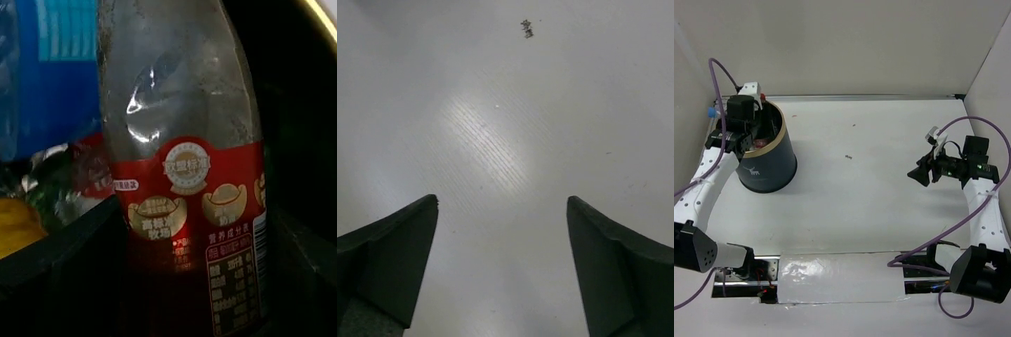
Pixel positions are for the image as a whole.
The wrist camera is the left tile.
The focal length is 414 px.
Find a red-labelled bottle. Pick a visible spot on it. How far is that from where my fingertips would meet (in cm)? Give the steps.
Where the fingertips would meet: pixel (195, 207), depth ~ 14.9 cm
Red-labelled bottle: pixel (181, 116), depth ~ 9.7 cm
Ahead = object depth - fingertip depth = 9.7 - 14.9 = -5.2 cm
Right of the fingertips ~ -0.1 cm
Down from the fingertips ~ -2.7 cm
Distance = sqrt(ahead**2 + right**2 + down**2) = sqrt((-5.2)**2 + (-0.1)**2 + (-2.7)**2) = 5.9 cm
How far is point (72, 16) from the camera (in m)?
0.15
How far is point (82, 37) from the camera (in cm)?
15.6
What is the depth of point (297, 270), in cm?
8.1
